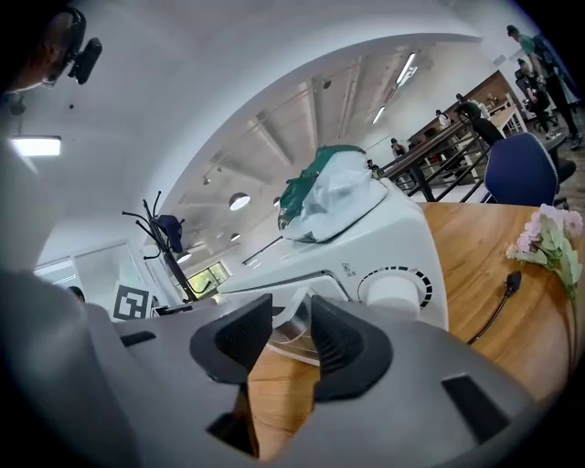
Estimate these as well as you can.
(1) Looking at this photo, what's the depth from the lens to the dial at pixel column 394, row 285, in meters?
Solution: About 0.081 m.
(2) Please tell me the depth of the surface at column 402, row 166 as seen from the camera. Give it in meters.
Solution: Roughly 0.772 m.
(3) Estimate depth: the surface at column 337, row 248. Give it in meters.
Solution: Around 0.101 m.
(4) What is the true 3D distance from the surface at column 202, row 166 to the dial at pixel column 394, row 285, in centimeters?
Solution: That's roughly 167.8 cm.
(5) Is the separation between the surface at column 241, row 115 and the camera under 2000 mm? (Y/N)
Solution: Y
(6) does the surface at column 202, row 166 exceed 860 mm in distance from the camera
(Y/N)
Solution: Y
